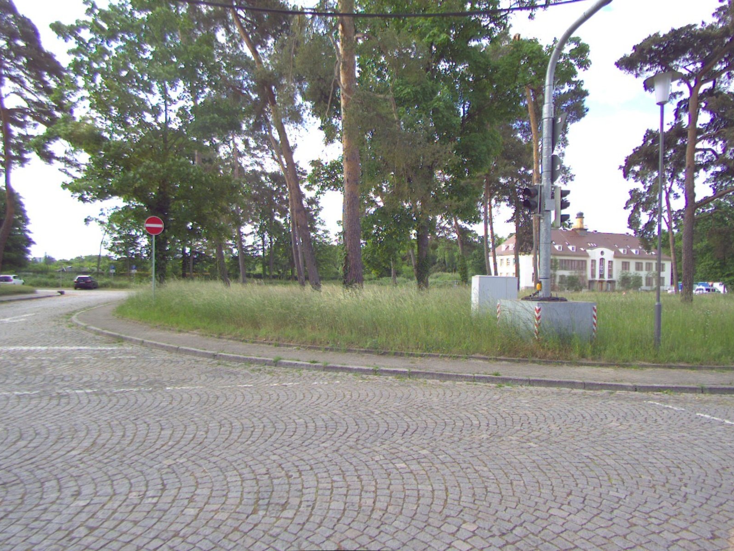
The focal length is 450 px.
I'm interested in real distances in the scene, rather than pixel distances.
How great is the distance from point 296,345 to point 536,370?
15.8ft

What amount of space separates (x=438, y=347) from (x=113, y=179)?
1294 cm

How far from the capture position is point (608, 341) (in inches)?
362

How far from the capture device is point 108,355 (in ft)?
28.1

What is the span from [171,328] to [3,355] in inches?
168

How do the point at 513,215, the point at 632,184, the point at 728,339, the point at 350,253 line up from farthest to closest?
the point at 632,184 > the point at 513,215 > the point at 350,253 > the point at 728,339

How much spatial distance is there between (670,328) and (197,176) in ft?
49.7

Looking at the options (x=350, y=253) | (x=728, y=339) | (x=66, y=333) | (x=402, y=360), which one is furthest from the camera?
(x=350, y=253)

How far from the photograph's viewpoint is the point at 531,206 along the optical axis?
9.98 meters

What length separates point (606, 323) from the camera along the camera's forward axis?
11.1 meters

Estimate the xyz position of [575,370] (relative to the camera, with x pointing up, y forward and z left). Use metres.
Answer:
(-1.58, 8.04, -3.63)

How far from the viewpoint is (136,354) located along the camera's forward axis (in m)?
8.88

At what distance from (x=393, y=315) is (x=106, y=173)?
15.3 metres

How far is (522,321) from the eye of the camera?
30.1 feet

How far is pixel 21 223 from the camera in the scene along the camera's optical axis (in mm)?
76472

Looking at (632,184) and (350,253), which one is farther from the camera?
(632,184)

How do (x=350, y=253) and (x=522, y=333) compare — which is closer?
(x=522, y=333)

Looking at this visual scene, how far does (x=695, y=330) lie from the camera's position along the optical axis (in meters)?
9.43

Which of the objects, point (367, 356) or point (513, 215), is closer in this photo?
point (367, 356)

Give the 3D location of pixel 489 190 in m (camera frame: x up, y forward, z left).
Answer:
(10.72, 60.55, -16.06)

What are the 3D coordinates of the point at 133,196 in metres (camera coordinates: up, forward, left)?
(3.74, 21.74, 11.52)

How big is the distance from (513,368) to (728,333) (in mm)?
4971

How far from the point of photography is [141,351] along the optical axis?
9.40m
